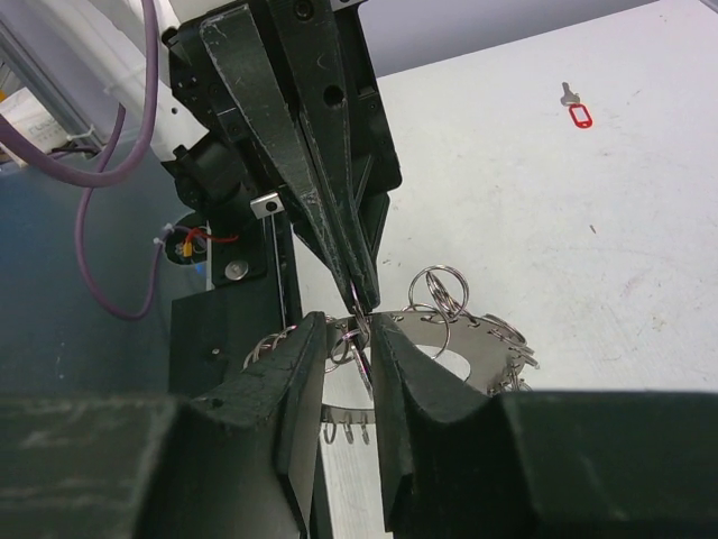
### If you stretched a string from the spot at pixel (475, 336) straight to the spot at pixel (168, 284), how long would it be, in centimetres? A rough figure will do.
48

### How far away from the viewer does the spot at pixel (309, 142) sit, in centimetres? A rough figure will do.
17

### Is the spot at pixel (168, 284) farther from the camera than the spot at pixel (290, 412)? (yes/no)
yes

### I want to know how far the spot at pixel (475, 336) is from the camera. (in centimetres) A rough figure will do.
19

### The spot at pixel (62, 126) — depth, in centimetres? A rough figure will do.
70

